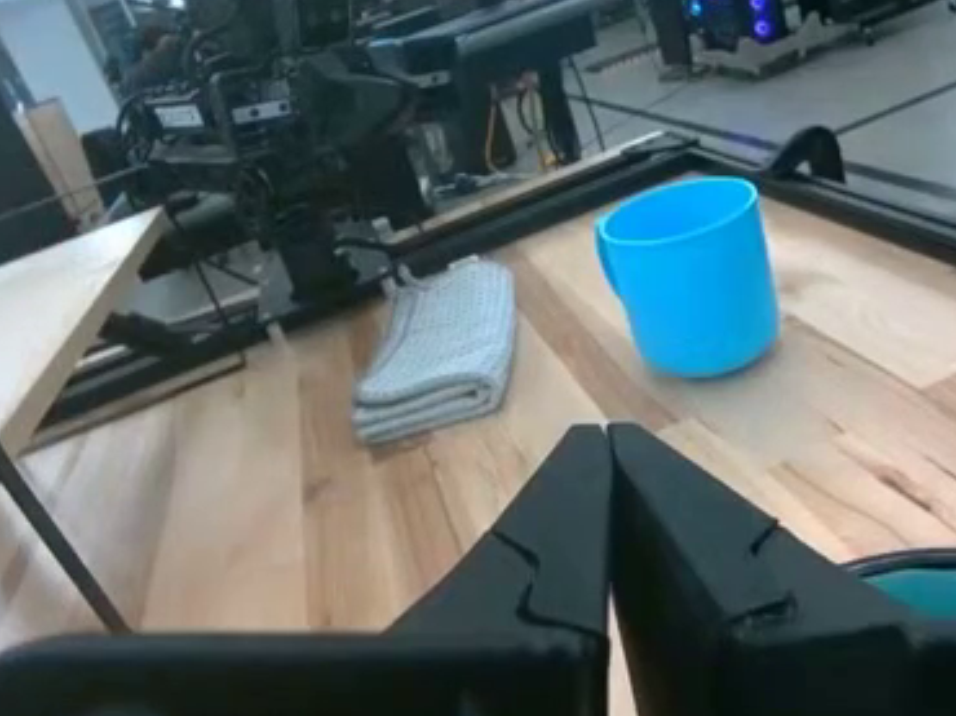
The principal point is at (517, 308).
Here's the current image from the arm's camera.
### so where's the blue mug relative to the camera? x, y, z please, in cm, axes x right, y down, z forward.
(8.1, -3.6, 41.9)

